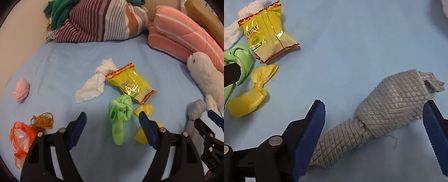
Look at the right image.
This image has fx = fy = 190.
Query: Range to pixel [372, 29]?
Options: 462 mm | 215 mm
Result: 215 mm
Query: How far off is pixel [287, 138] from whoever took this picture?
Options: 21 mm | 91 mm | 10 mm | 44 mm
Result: 91 mm
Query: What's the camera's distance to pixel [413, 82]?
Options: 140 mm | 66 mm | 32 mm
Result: 140 mm
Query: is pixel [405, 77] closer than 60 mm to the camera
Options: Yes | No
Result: No
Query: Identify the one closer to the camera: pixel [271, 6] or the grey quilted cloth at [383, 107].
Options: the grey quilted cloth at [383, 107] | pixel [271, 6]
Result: the grey quilted cloth at [383, 107]
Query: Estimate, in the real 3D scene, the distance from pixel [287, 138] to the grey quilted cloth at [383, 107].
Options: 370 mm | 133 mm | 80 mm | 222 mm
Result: 80 mm
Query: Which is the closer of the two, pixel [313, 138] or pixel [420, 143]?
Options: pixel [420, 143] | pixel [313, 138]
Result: pixel [313, 138]
